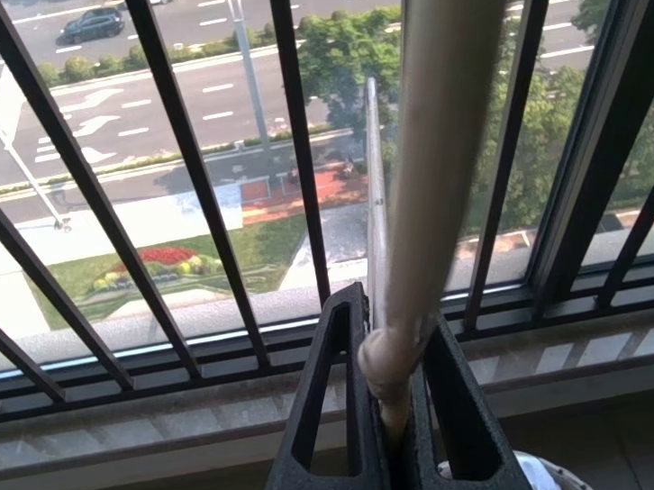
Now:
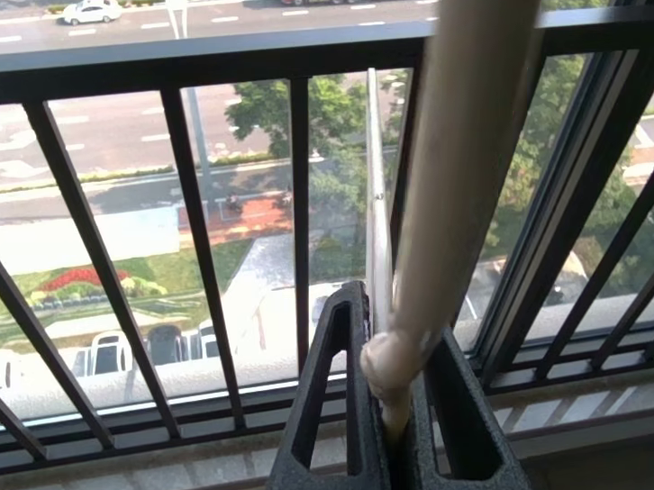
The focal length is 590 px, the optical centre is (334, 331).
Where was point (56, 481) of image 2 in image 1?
[79, 425]
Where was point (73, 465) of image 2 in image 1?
[94, 408]
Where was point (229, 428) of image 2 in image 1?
[252, 367]
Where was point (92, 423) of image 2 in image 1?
[108, 366]
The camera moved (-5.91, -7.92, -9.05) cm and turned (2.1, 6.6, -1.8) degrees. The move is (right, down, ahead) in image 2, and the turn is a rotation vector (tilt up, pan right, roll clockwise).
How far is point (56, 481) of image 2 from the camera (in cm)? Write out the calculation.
In image 1: (79, 425)
Lens distortion: small
Without the rotation = (79, 425) rotated by (-2.1, -6.6, 1.8) degrees = (-12, 444)
Disparity in x = -12 - 56 = -68 px
Pixels from centre = -12 - 334 = -346 px
Depth = (focal length * move right - pixels from centre * move ahead) / disparity = (590 * (-5.91) - (-346) * (-9.05)) / (-68) = (-3486.9 - 3131.3) / (-68) = -6618.2 / (-68) = 97.3 cm
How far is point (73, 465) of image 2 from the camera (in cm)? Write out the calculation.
In image 1: (94, 408)
Lens distortion: small
Without the rotation = (94, 408) rotated by (-2.1, -6.6, 1.8) degrees = (6, 426)
Disparity in x = 6 - 73 = -67 px
Pixels from centre = 6 - 334 = -328 px
Depth = (focal length * move right - pixels from centre * move ahead) / disparity = (590 * (-5.91) - (-328) * (-9.05)) / (-67) = (-3486.9 - 2968.4) / (-67) = -6455.3 / (-67) = 96.3 cm
